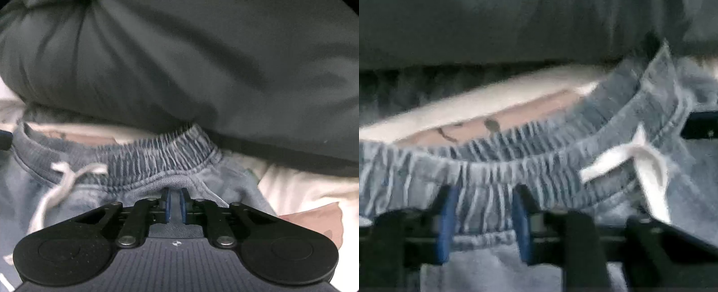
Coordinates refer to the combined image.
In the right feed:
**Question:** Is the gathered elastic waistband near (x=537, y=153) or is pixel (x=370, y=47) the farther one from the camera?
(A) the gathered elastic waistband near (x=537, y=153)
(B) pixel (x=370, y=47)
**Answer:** (A) the gathered elastic waistband near (x=537, y=153)

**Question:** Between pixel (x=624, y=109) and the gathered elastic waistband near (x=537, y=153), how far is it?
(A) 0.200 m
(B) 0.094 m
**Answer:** (B) 0.094 m

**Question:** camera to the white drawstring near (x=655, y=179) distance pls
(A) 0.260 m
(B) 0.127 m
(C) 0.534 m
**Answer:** (A) 0.260 m

